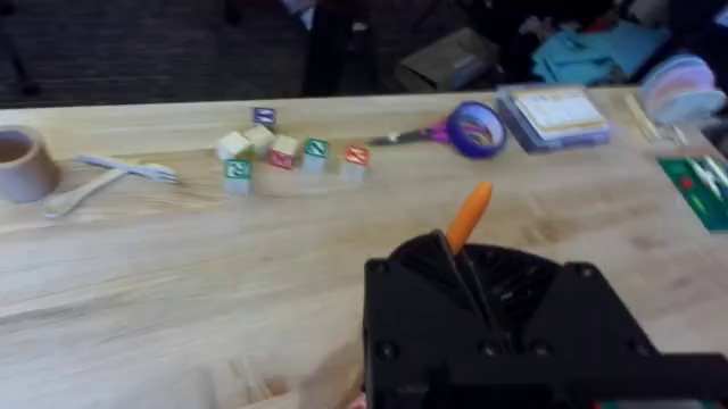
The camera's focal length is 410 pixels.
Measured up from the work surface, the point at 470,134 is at 1.5 centimetres.
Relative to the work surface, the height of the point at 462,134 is 2.2 centimetres.
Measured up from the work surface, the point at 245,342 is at 0.0 centimetres.
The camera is 44.4 centimetres above the work surface.
